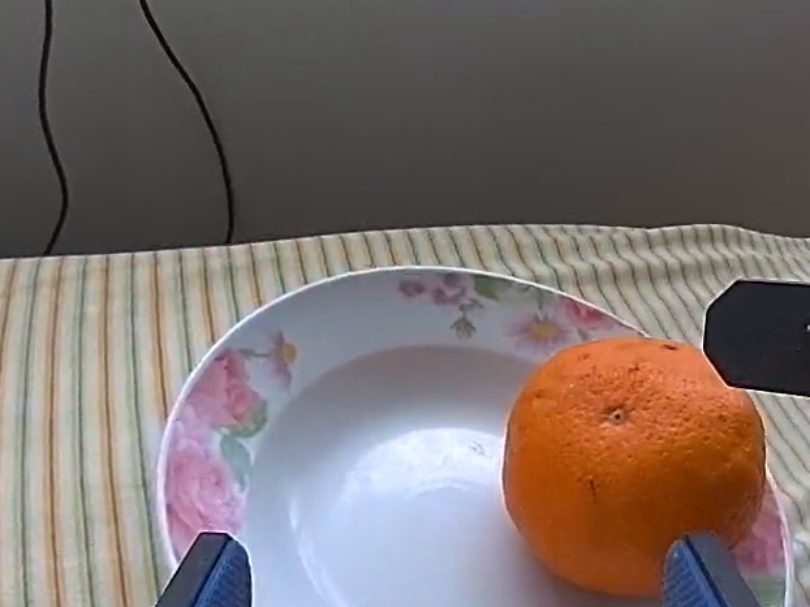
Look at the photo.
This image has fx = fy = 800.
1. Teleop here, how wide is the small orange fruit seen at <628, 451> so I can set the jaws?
2.7 in.
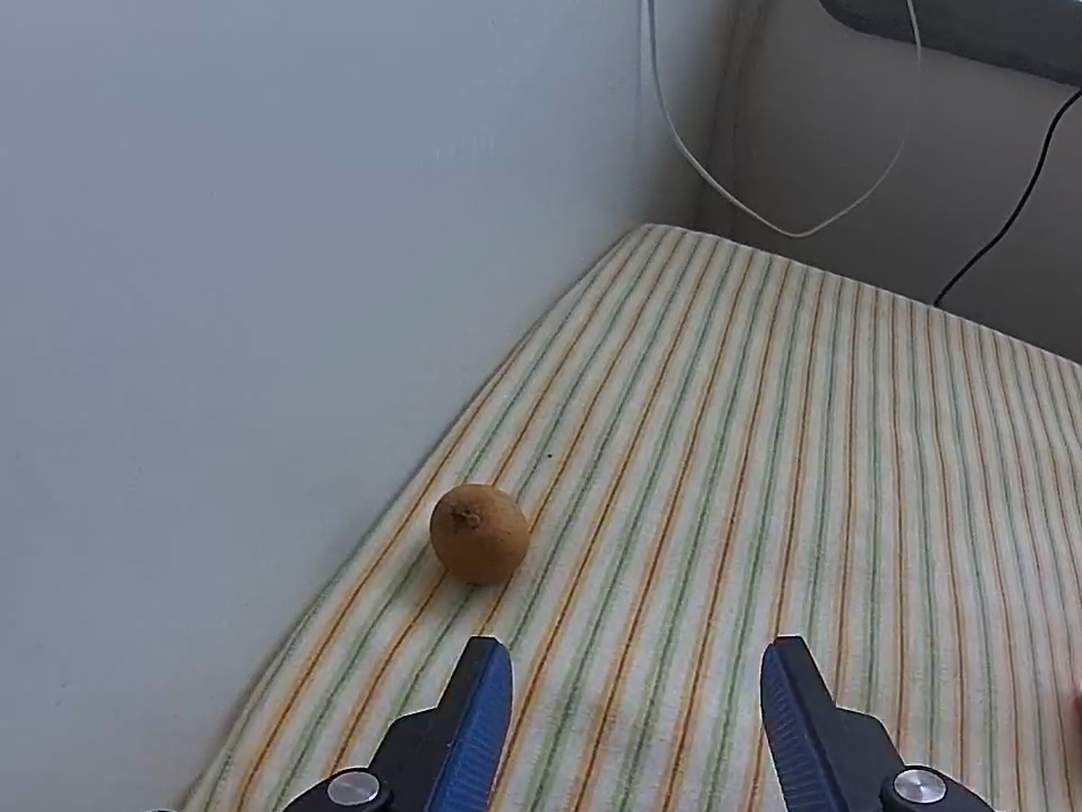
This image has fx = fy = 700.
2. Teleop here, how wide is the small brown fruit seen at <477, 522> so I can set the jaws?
1.0 in.
